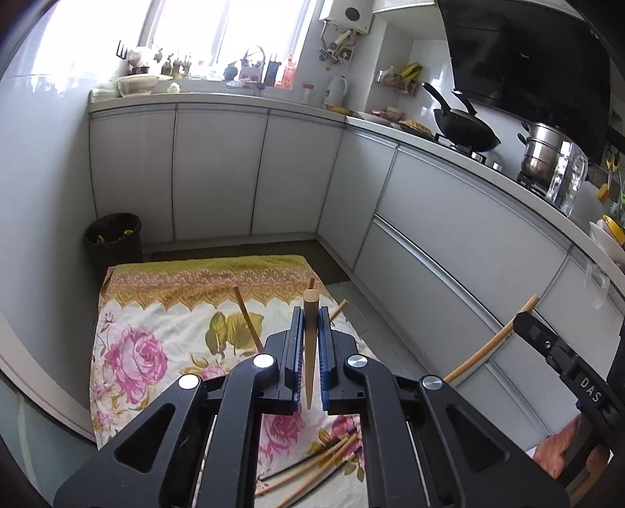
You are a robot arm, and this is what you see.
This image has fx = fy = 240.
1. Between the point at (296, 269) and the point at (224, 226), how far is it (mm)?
I get 606mm.
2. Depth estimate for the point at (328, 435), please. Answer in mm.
Depth: 343mm.
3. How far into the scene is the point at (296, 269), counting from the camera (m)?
The depth is 0.721m.
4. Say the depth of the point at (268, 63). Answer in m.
Roughly 1.159m.
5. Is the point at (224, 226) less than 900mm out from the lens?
No.
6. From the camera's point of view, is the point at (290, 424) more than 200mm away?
Yes.
